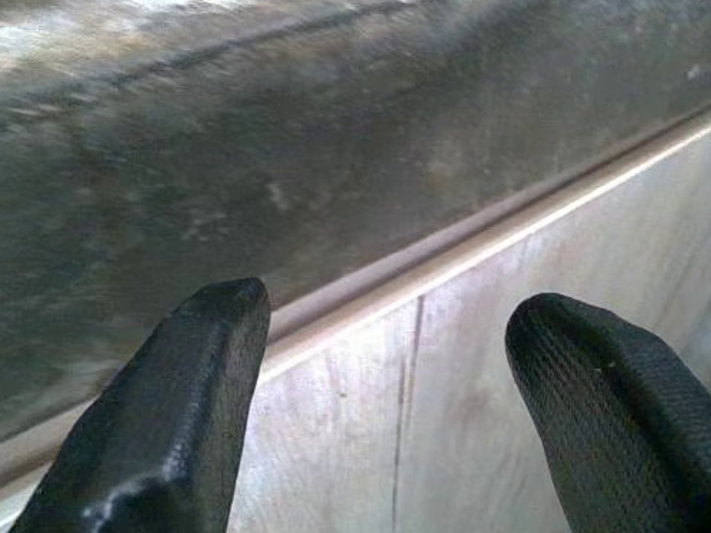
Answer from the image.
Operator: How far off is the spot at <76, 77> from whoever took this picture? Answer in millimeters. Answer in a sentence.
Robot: The spot at <76, 77> lies at roughly 98 millimeters from the camera.
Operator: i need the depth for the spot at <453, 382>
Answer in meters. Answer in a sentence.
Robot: Measured from the camera, the spot at <453, 382> is 0.247 meters away.
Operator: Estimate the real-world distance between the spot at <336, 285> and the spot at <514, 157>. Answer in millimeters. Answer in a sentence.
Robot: The distance from the spot at <336, 285> to the spot at <514, 157> is 69 millimeters.
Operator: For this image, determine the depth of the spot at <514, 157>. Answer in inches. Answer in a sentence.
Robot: The depth of the spot at <514, 157> is 7.2 inches.
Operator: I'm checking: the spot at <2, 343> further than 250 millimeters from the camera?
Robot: no
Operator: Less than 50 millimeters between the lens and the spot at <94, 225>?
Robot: no
